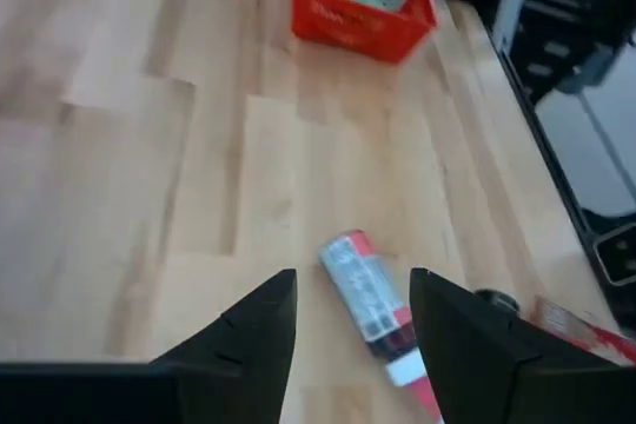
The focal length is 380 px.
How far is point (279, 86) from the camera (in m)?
0.348
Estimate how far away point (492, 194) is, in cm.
35.9
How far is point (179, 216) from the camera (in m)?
0.255
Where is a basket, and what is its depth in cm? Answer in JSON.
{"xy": [345, 24], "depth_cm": 37.5}
